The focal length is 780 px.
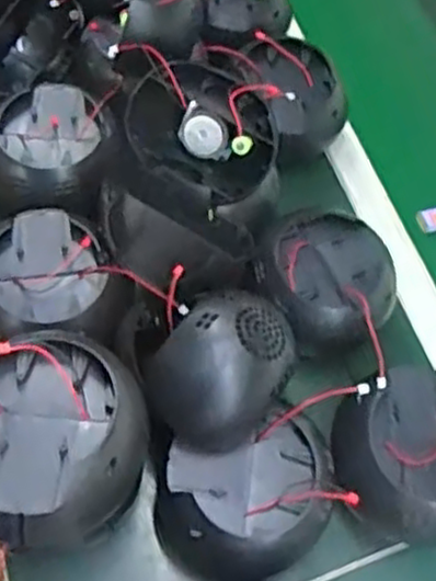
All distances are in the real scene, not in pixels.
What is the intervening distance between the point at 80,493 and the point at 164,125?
347 mm

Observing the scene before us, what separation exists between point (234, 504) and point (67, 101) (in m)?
0.40

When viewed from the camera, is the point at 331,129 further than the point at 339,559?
Yes

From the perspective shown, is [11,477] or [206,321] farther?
[206,321]

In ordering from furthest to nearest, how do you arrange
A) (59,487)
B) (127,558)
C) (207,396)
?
1. (127,558)
2. (207,396)
3. (59,487)

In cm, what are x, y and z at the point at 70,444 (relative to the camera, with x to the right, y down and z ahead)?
(-9.2, 9.4, 51.1)

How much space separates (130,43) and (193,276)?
0.22m

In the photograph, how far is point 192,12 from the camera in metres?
0.69

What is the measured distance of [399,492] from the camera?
60.9 cm

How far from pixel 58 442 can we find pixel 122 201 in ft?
0.67

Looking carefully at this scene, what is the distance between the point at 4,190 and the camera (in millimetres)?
702

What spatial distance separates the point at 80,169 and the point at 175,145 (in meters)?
0.09

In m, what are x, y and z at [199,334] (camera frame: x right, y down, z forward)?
(-0.013, 0.031, 0.586)

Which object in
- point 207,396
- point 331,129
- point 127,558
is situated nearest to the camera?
point 207,396

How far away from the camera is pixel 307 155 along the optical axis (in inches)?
30.68

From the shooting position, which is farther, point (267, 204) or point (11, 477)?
point (267, 204)

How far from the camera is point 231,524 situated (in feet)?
1.93

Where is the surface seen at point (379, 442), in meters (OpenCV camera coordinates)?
(0.125, 0.115, 0.622)

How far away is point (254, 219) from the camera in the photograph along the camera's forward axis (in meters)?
0.69

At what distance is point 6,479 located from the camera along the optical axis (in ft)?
1.61

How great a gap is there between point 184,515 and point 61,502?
0.12m

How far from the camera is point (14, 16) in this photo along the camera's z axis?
30.66 inches

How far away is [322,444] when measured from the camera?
2.023 ft
